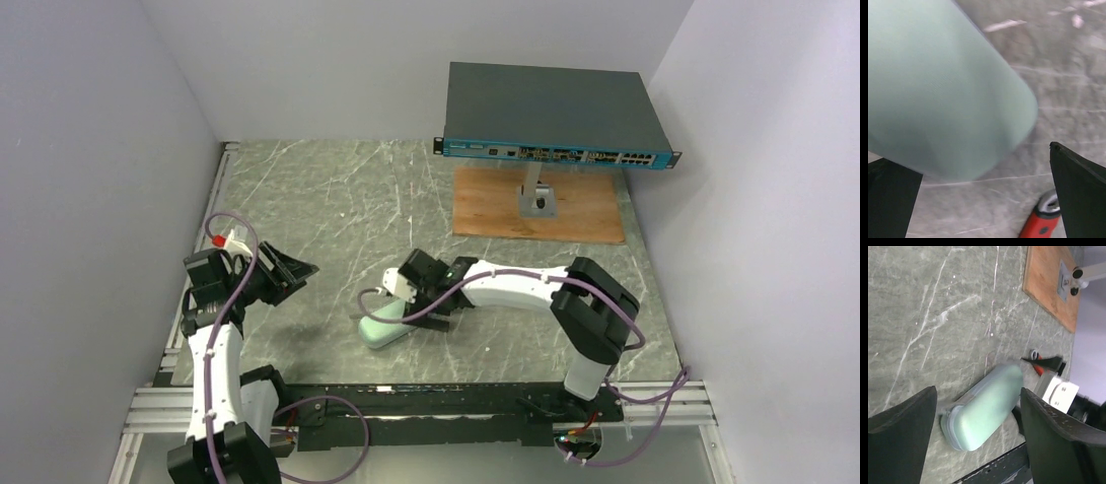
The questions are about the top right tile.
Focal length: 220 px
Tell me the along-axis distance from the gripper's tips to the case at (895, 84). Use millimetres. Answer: Looks like 8 mm.
